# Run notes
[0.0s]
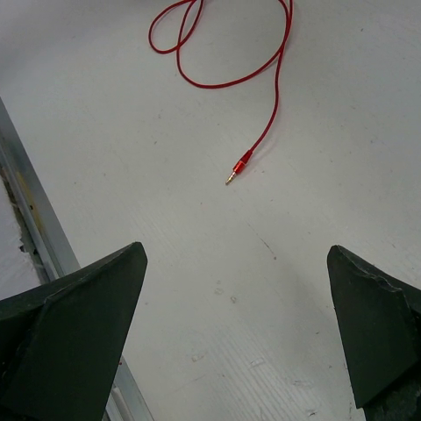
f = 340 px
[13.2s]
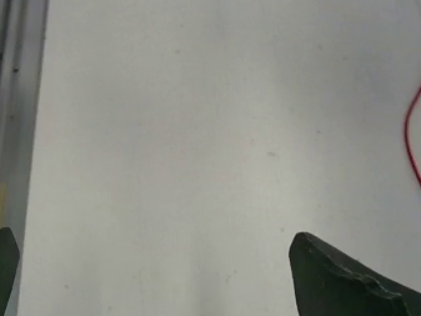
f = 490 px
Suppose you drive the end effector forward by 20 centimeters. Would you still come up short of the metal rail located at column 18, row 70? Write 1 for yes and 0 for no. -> 1
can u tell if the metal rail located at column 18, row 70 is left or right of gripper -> left
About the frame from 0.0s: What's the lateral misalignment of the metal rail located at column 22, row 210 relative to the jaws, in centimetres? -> left 25.8 centimeters
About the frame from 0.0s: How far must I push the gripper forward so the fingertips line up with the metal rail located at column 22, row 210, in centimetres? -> 16.9 centimeters
